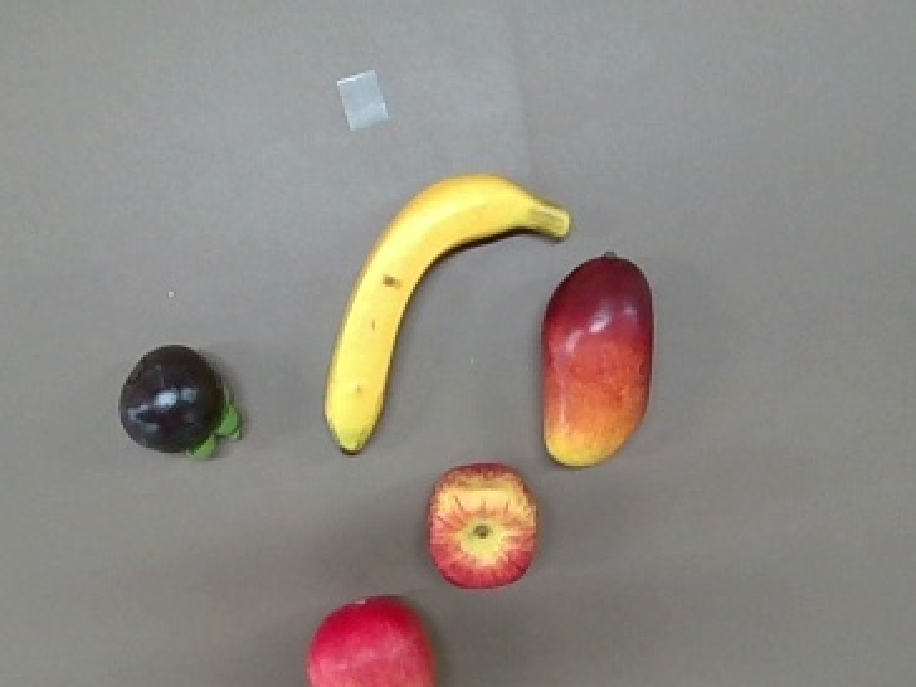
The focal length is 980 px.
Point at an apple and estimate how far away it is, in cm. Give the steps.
Location: (479, 524)
Opposite edges: (484, 464), (484, 587)
Span in the image = 587 - 464 = 123 px
Real span: about 7.0 cm
Distance = focal length * real span / span in the image = 980 * 7.0 / 123 = 55.8 cm
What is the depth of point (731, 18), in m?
0.566
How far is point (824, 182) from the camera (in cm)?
57.8
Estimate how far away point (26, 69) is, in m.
0.575
